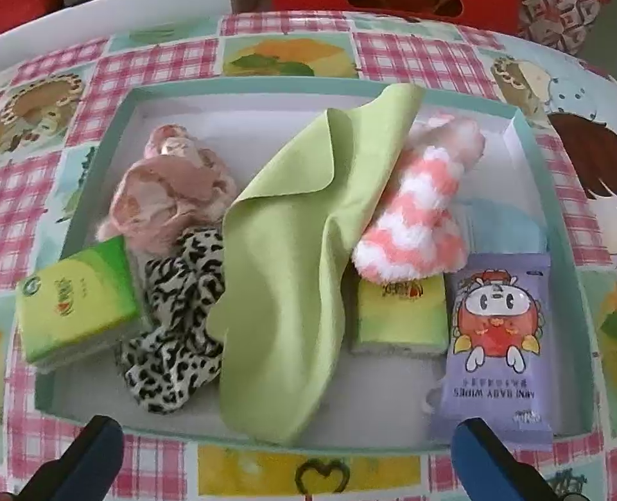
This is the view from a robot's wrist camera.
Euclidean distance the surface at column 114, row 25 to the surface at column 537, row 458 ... 556 mm
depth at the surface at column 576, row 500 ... 58 mm
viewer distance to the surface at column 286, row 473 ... 168 mm
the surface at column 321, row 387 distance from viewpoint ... 160 mm
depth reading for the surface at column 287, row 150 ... 183 mm
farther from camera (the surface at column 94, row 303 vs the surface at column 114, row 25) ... The surface at column 114, row 25
